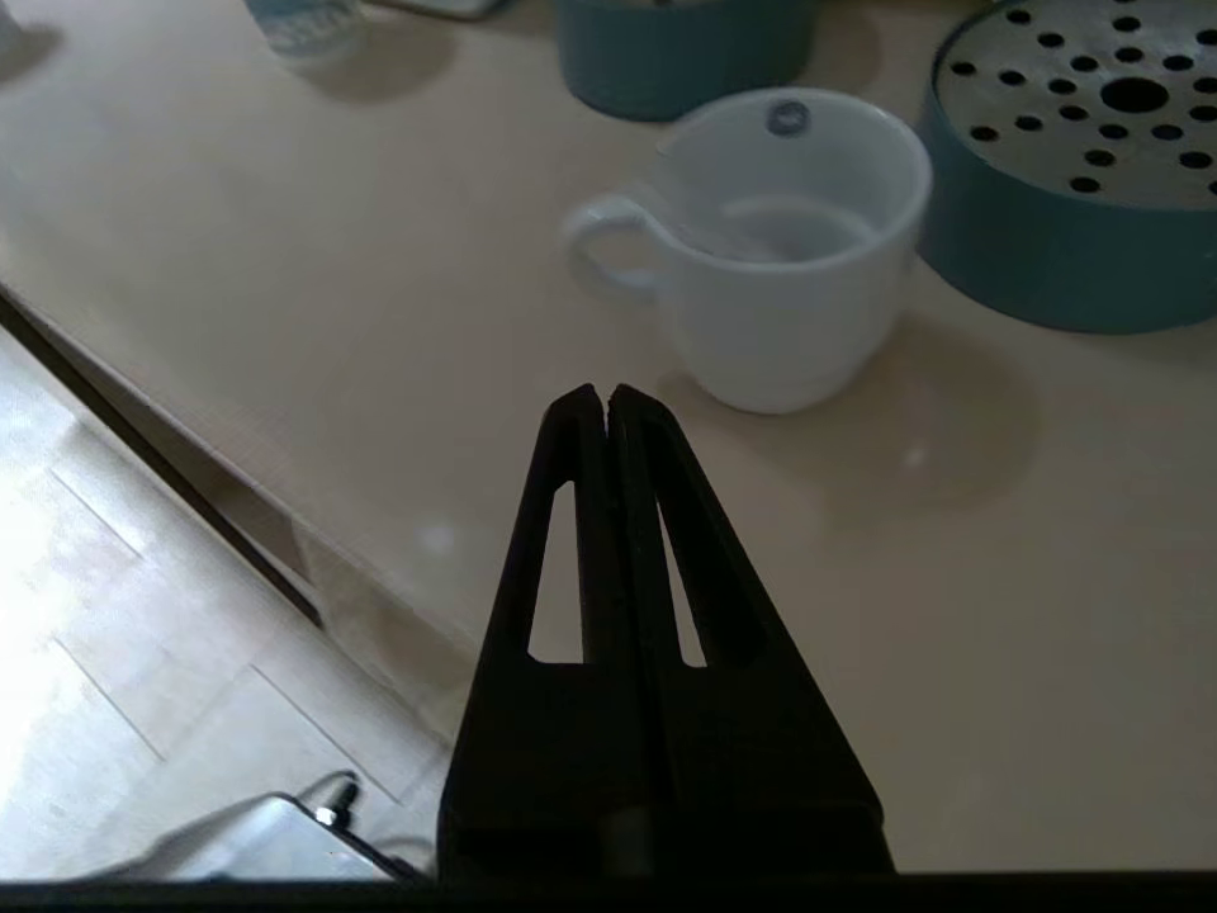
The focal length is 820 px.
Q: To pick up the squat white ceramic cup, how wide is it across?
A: roughly 8.7 centimetres
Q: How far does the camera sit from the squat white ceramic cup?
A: Depth: 24.8 centimetres.
